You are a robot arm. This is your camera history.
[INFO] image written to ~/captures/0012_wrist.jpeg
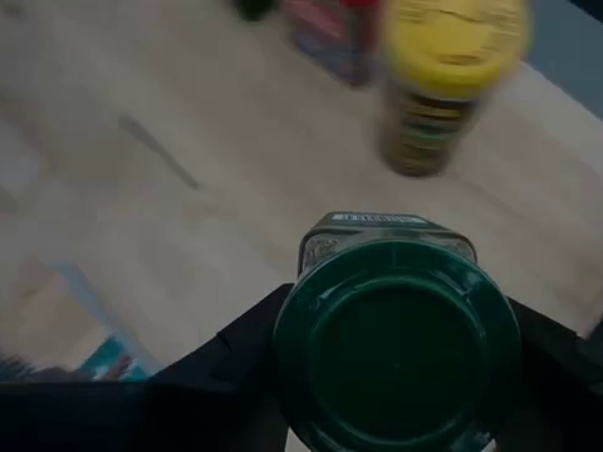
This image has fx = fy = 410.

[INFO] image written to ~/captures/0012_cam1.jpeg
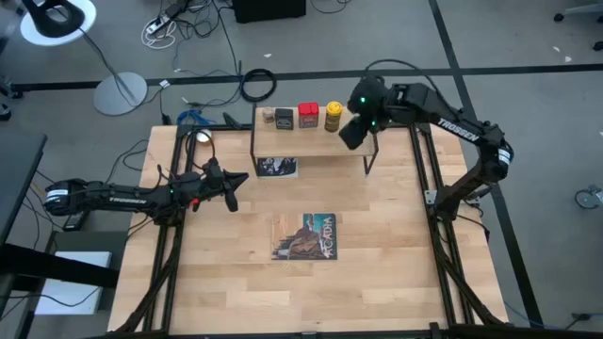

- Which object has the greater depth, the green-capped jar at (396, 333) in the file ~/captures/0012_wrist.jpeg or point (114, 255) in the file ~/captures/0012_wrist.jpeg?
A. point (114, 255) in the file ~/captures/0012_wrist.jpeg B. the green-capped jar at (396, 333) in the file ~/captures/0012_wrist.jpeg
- A
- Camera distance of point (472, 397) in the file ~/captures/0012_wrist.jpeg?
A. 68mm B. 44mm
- A
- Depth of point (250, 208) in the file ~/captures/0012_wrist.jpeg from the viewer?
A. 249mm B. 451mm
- A
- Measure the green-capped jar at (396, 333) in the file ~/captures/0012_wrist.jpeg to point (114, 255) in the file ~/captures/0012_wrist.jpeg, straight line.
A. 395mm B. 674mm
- A
